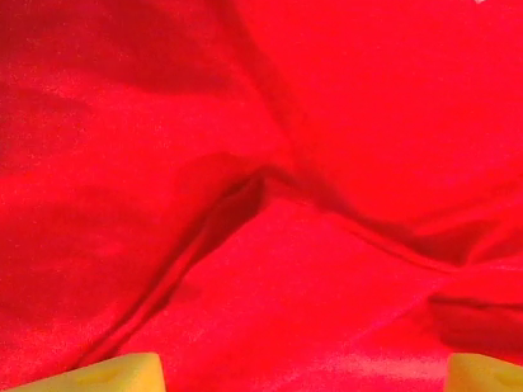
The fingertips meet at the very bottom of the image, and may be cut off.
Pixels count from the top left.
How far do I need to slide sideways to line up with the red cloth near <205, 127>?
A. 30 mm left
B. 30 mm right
A
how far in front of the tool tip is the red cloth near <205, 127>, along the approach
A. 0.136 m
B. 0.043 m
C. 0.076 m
C
